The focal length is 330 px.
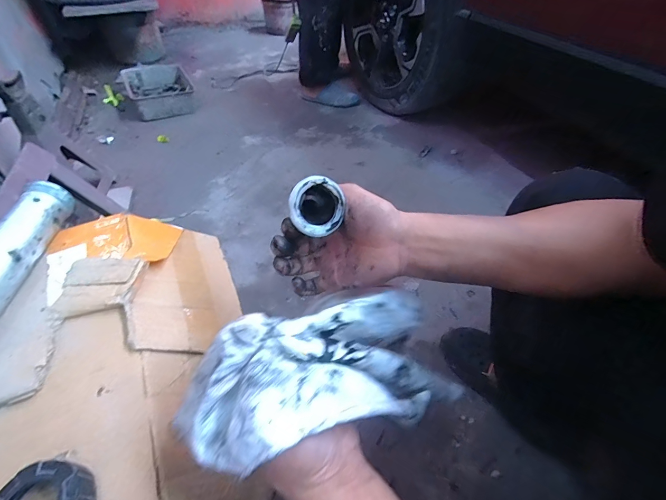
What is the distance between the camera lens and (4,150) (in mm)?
957

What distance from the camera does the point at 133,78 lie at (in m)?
1.53

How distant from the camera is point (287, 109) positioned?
4.838 ft

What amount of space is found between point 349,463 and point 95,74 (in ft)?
7.13

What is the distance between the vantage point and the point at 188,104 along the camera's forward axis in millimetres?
1439

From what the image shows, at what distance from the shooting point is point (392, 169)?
1.20 metres

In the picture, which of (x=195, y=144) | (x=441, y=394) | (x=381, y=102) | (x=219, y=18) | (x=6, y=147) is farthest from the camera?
(x=219, y=18)

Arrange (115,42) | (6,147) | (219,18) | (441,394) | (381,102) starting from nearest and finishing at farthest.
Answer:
(441,394) → (6,147) → (381,102) → (115,42) → (219,18)

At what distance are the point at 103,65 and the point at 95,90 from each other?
0.909ft

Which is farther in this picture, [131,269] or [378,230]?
[131,269]

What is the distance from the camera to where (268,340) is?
0.806 ft

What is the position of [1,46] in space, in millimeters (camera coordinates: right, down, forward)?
(-1206, -739, 1216)

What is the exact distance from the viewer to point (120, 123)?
4.499 feet

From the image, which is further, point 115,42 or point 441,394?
point 115,42

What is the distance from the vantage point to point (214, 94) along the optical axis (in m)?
1.55

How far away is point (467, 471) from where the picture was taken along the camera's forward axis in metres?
0.58

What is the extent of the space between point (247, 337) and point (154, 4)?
6.214ft

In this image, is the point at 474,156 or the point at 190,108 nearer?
the point at 474,156

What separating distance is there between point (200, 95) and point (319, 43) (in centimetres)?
55.5

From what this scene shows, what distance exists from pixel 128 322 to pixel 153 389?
81 millimetres

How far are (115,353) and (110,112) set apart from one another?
4.917 ft

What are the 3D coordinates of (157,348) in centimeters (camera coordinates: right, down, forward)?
(-19.1, 10.7, 36.3)

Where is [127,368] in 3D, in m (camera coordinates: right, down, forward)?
(-0.208, 0.120, 0.339)
